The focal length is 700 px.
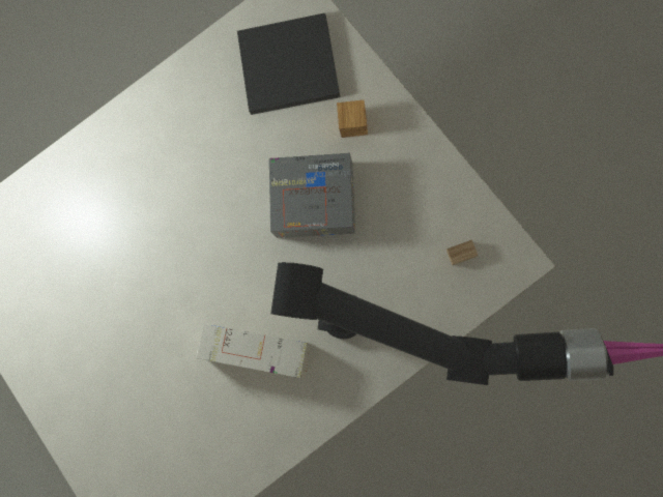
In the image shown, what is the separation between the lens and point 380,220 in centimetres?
143.9

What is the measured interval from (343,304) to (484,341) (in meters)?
0.25

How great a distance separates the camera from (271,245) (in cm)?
145.4

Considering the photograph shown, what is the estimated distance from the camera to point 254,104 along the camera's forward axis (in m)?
1.49

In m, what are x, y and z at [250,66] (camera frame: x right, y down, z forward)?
(-0.174, -0.388, 1.501)

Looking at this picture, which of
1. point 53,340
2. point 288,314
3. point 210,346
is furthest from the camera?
point 53,340

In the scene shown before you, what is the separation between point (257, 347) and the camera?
1.35 m

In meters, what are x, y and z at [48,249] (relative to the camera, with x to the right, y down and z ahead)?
(-0.606, 0.001, 1.505)

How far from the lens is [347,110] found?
1.43 metres

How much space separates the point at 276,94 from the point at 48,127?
138.2 cm

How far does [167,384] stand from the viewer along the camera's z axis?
142.8cm

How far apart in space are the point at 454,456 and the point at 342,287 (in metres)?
1.02

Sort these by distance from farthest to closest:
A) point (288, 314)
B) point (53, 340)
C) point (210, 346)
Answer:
point (53, 340), point (210, 346), point (288, 314)

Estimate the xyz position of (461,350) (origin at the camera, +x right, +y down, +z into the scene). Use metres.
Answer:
(0.196, 0.154, 1.059)

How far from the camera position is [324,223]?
54.33 inches

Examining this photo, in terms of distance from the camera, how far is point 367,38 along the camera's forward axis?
8.057 feet

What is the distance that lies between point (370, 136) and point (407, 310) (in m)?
0.37

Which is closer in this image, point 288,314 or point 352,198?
point 288,314

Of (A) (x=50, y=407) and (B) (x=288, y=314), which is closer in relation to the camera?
(B) (x=288, y=314)

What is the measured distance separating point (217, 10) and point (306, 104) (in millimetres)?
1228

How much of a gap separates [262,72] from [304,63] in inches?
3.56

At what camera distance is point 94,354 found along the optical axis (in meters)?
1.46
